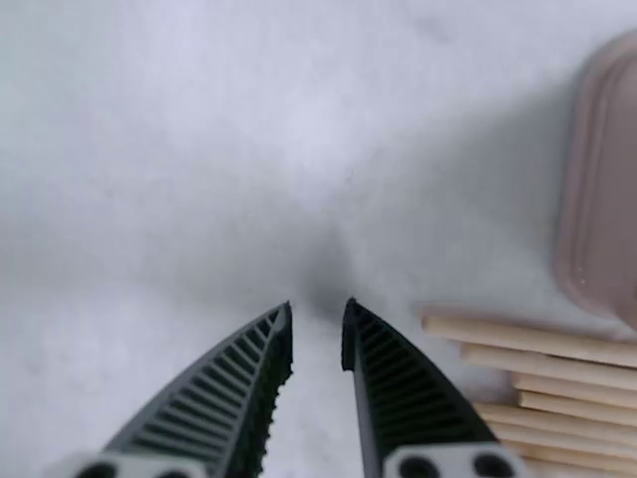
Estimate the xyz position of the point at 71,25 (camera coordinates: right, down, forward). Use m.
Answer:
(-0.064, -0.056, 0.117)

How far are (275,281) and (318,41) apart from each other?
0.066 m

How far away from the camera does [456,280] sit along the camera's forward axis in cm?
12.9

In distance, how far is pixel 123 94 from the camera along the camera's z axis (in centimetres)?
12.0

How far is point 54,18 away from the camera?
0.116 metres

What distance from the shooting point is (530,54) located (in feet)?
0.376

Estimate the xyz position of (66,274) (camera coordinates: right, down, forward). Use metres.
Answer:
(-0.074, 0.010, 0.133)

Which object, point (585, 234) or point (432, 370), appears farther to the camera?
point (585, 234)

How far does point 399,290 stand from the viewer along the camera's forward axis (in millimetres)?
131

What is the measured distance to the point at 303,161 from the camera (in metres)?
0.123

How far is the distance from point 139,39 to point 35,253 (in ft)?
0.225

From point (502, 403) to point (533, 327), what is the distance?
0.025 metres

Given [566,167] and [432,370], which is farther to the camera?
[566,167]

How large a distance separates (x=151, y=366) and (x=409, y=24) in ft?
0.401

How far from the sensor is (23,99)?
0.399 ft

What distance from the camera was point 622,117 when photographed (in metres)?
0.111

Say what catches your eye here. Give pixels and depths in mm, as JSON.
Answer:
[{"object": "chopsticks", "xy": [536, 373], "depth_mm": 128}]

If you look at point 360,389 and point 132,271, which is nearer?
point 360,389
